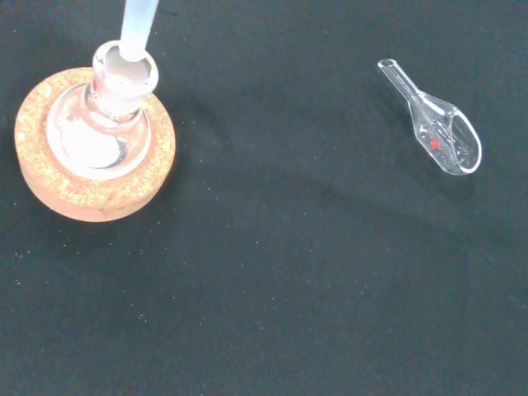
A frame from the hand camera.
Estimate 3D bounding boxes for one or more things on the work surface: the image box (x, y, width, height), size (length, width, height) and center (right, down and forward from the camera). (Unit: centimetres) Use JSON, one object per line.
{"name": "clear glass funnel", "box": [378, 59, 104, 117], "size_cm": [10.6, 3.1, 2.6], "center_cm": [12.4, -6.3, 37.9]}

